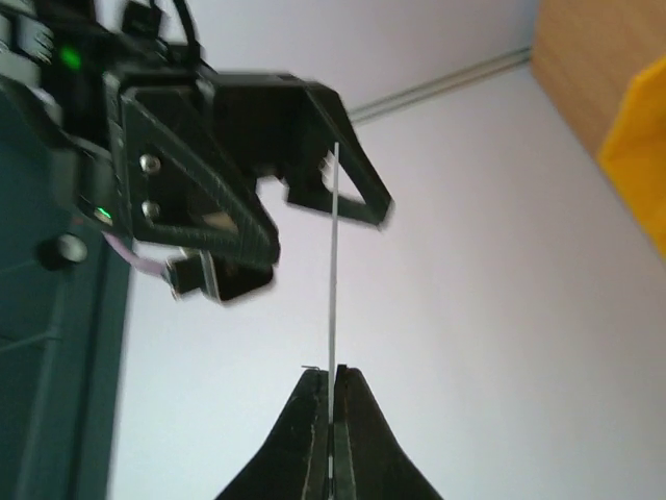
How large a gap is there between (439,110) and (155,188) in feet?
2.644

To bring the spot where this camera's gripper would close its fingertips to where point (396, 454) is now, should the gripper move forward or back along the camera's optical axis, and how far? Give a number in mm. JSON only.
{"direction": "back", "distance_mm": 36}

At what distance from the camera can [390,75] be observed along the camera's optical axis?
0.848m

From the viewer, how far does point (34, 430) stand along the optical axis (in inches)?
96.67

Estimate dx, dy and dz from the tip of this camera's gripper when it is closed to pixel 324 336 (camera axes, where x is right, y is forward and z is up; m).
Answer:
(-0.010, 0.617, -0.123)

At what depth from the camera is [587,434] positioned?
0.537 meters

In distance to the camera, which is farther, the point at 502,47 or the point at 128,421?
the point at 502,47

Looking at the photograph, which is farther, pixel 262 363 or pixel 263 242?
pixel 262 363

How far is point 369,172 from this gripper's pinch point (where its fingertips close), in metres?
0.113

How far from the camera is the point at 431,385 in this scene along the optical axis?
62.5cm

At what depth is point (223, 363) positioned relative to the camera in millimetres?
750

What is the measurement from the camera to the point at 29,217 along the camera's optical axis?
282.3cm

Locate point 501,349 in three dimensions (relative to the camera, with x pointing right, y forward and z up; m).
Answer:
(0.262, 0.619, -0.156)

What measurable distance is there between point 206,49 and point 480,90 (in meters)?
0.557

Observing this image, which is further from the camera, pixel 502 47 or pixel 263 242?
pixel 502 47

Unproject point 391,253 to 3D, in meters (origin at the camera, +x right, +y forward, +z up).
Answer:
(0.114, 0.748, -0.012)

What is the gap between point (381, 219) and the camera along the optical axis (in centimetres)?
18.4

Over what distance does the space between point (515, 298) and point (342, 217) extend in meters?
0.538

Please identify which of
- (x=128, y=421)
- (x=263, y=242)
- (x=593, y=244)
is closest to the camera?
(x=263, y=242)

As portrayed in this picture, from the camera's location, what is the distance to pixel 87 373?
2518mm

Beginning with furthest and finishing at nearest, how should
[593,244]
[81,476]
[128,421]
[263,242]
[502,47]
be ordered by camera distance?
[81,476]
[502,47]
[128,421]
[593,244]
[263,242]

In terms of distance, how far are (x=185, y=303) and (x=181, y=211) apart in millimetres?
710

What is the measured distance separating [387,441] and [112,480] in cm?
84.5

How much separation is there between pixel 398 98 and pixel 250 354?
0.615 meters

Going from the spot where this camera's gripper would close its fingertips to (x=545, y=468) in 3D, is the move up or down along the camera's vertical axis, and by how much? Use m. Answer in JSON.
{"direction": "down", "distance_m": 0.259}

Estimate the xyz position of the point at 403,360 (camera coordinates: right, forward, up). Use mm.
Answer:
(118, 655, -183)

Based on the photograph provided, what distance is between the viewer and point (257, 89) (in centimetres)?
19.0
